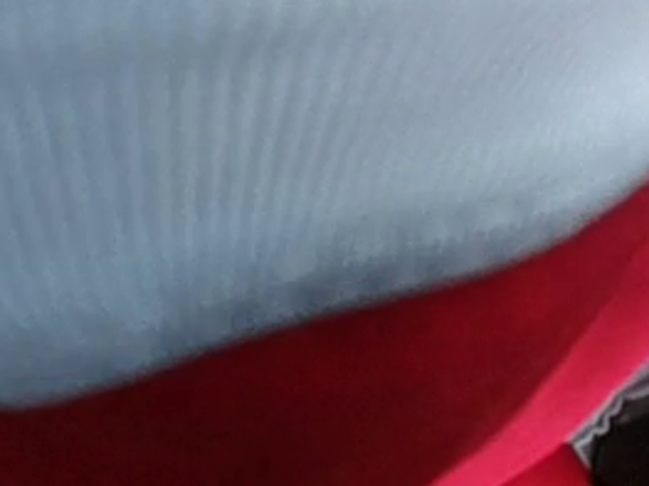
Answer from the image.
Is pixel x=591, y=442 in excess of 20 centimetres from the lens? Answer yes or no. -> no
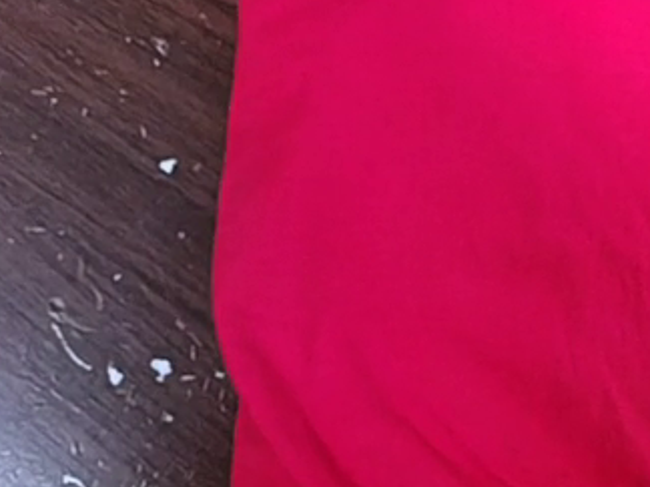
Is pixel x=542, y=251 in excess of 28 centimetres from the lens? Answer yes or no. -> no
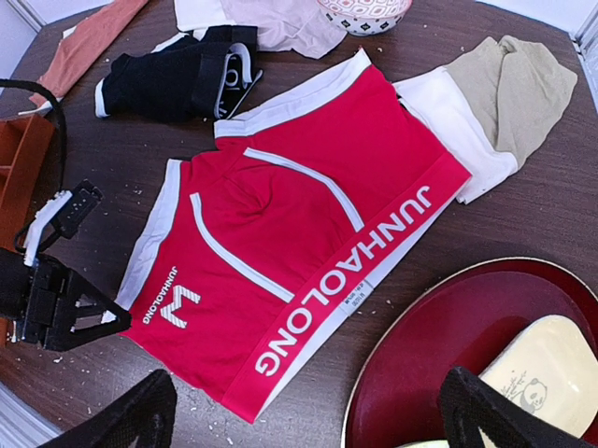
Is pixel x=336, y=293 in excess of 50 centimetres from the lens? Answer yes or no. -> no
